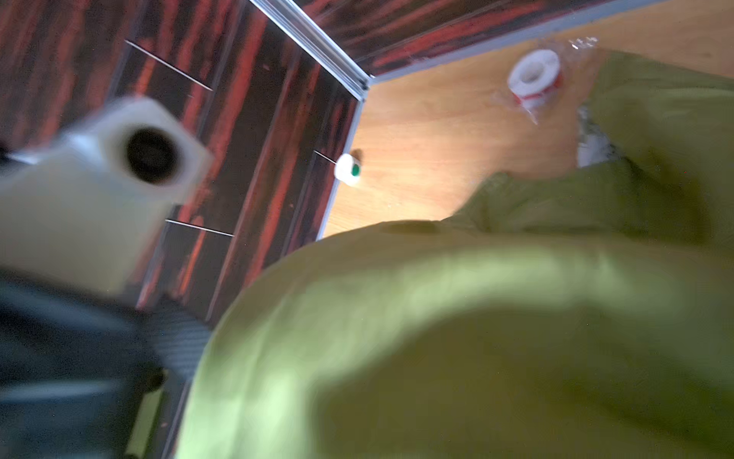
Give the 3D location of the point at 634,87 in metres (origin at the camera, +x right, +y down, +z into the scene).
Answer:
(0.224, -0.113, 0.221)

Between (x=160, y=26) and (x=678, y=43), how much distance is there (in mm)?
665

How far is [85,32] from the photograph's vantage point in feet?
1.162

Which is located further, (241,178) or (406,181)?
(241,178)

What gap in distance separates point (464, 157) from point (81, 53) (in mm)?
553

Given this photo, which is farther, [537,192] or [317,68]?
[317,68]

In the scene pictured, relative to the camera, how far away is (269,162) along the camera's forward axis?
1.816ft

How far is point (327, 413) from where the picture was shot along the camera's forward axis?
3.05 inches

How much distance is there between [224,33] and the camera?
1.508ft

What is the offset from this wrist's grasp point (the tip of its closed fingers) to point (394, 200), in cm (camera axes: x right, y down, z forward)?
(3.7, -9.5, 36.3)

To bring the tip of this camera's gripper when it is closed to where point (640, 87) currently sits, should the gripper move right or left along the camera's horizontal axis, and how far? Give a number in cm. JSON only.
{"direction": "right", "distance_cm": 22.8}

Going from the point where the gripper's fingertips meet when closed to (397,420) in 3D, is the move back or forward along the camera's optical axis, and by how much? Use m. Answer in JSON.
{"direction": "back", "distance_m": 0.018}

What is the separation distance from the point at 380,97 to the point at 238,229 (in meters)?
0.401

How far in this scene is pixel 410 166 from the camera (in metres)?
0.450

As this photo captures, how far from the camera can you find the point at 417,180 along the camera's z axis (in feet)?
1.418

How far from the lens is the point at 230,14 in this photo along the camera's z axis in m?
0.460

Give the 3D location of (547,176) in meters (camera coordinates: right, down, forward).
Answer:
(0.203, -0.056, 0.302)

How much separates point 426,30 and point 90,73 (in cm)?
51.2

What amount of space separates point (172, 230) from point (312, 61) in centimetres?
43.5

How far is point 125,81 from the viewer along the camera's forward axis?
0.387 metres

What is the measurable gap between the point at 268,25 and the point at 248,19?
3.8 centimetres

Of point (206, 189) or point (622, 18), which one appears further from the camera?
point (206, 189)

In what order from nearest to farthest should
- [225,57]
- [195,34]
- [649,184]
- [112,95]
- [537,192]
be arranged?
1. [649,184]
2. [537,192]
3. [112,95]
4. [195,34]
5. [225,57]

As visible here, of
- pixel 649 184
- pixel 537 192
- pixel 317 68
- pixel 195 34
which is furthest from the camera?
pixel 317 68

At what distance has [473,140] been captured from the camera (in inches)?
14.88

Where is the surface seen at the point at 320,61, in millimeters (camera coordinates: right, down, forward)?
(-121, -352, 581)

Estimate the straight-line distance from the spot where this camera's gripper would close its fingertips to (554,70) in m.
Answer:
0.369
